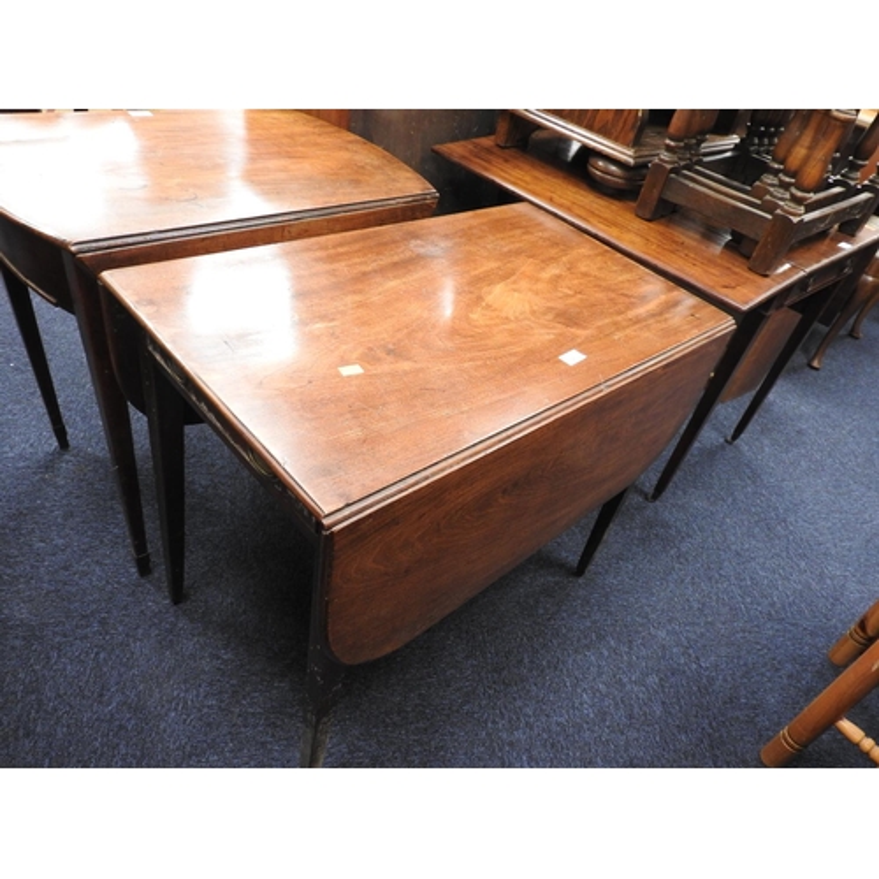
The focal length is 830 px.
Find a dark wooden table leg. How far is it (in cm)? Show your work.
Location: (111, 403)
Edges: (69, 255), (146, 572)
Size in the image = √((146 - 69)² + (572 - 255)²) = 326 px
Real size ≈ 60.7 cm
Distance = focal length × real size / size in the image = 830 × 60.7 / 326 = 154.5 cm
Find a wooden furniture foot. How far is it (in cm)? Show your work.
Location: (600, 530)
Edges: (577, 575), (623, 489)
Size in the image = √((623 - 577)² + (575 - 489)²) = 98 px
Real size ≈ 21.9 cm
Distance = focal length × real size / size in the image = 830 × 21.9 / 98 = 185.5 cm
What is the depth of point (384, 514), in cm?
109.8
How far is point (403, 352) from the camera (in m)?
1.30
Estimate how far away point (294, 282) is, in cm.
137.6
